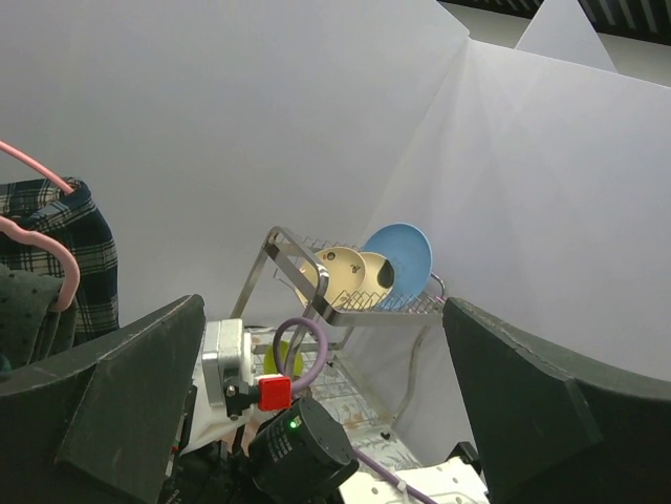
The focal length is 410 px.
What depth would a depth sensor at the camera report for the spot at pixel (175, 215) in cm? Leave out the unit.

90.2

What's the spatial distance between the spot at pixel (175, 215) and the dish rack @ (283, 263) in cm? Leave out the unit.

27.9

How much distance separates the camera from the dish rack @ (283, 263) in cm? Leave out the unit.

82.2

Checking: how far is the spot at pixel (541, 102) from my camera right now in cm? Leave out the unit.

91.6

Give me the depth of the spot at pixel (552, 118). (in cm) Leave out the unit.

89.7

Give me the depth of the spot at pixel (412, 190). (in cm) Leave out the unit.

115.1

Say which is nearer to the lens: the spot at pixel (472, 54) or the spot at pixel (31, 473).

spot at pixel (31, 473)

